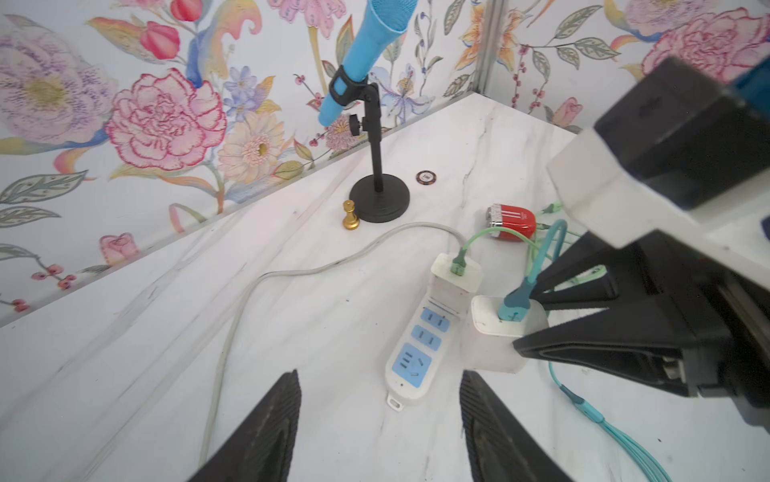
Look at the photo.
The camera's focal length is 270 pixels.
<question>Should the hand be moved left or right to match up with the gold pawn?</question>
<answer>Left.</answer>
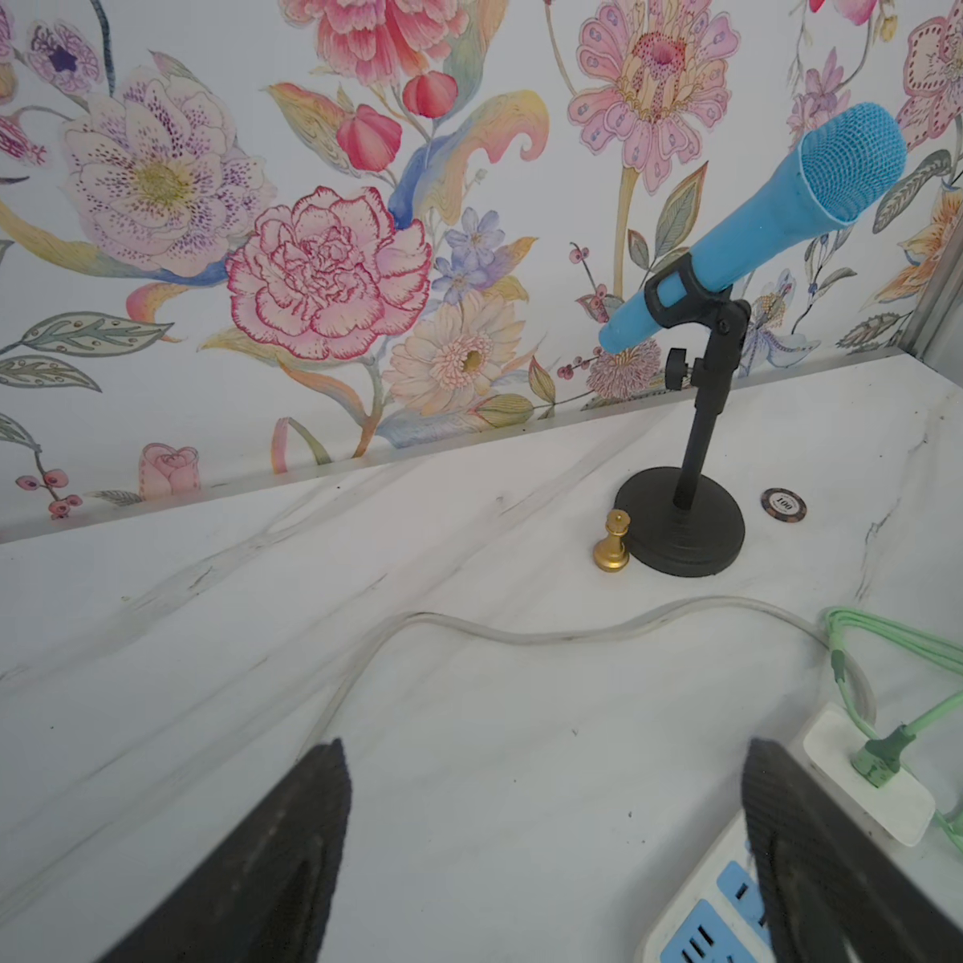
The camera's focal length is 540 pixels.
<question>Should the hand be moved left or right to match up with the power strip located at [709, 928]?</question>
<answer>Right.</answer>
